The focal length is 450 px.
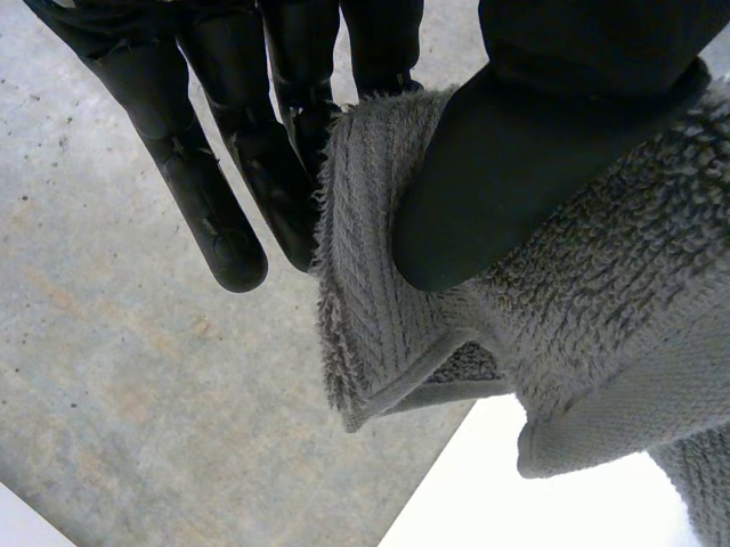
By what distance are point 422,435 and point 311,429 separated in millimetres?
171

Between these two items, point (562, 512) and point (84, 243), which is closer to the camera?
point (562, 512)

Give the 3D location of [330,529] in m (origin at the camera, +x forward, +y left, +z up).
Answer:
(0.646, 0.052, -0.367)

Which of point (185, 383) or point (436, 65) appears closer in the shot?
point (185, 383)

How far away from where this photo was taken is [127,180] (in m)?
0.704

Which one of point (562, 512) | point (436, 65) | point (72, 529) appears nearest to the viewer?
point (562, 512)

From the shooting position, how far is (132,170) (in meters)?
0.708

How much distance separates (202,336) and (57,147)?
1.248ft

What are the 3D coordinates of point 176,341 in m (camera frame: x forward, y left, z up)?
(0.666, 0.283, -0.096)

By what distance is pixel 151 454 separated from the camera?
0.631 m

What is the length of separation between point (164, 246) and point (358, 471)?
453 millimetres

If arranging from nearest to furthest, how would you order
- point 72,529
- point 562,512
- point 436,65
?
1. point 562,512
2. point 72,529
3. point 436,65

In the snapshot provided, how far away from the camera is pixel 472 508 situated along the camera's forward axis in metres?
0.540

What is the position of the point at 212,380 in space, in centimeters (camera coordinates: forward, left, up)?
(66.3, 22.8, -15.3)

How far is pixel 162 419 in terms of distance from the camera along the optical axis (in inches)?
25.26

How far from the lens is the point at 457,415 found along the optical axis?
705 mm

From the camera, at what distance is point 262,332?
2.258ft

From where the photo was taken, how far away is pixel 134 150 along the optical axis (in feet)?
2.346

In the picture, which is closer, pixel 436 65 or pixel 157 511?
pixel 157 511

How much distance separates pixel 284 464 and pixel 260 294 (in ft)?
0.840

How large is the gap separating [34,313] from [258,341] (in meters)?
0.322

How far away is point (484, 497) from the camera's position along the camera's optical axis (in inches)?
21.18

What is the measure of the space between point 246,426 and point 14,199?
0.493m
